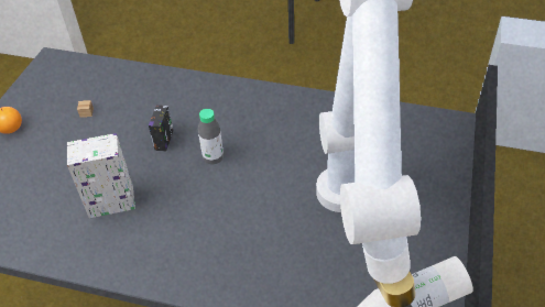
From the lens, the surface at (396,274) is about 0.853 meters away.
Looking through the camera, the surface at (422,63) is about 2.850 meters away.
The camera sees the box near (161,128) at a depth of 1.366 meters.
